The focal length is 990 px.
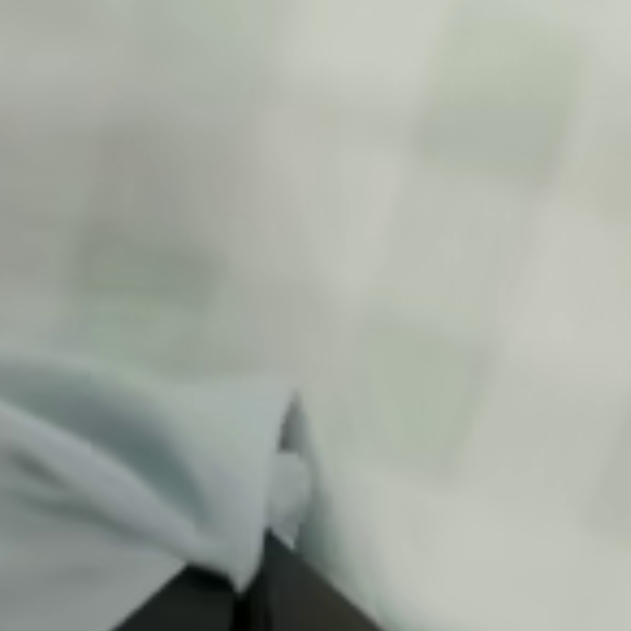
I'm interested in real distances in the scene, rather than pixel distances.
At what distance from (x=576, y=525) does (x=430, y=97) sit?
4.96 inches

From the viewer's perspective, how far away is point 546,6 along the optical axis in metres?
0.273

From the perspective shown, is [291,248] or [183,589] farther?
[291,248]

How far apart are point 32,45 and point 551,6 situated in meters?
0.137

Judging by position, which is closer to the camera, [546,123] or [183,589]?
[183,589]

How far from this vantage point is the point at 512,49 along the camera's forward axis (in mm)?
273

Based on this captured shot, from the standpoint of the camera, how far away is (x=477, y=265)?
27.7cm

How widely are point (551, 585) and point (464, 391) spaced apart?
6.2 cm

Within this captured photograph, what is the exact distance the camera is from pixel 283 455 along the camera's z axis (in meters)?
0.271

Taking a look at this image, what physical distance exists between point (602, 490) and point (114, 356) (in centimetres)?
14.2

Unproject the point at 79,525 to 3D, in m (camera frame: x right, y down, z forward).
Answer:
(-0.061, 0.055, 0.253)

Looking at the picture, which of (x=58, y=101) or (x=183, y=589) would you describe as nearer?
(x=183, y=589)

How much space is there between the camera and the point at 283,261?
271 mm

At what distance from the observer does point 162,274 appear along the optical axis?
0.267 m

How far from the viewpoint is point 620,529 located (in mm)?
286

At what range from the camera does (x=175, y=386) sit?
266mm

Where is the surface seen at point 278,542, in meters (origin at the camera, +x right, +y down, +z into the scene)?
(-0.007, 0.044, 0.189)

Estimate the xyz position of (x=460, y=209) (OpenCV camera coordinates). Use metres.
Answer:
(0.039, -0.029, 0.275)

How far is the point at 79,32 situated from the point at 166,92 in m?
0.027

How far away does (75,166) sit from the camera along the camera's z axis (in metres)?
0.262

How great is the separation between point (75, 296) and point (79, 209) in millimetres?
23
